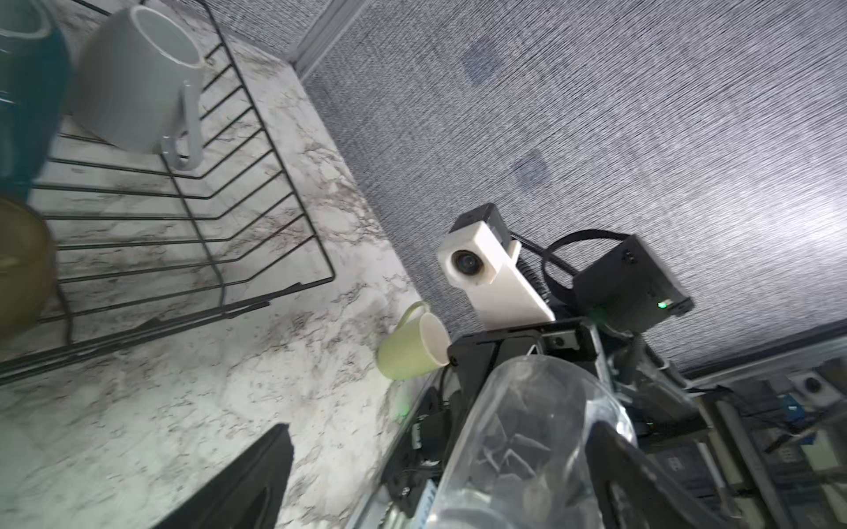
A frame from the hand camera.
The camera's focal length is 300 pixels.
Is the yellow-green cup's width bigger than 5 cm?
Yes.

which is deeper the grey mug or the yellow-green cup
The yellow-green cup.

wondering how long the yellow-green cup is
12.4 cm.

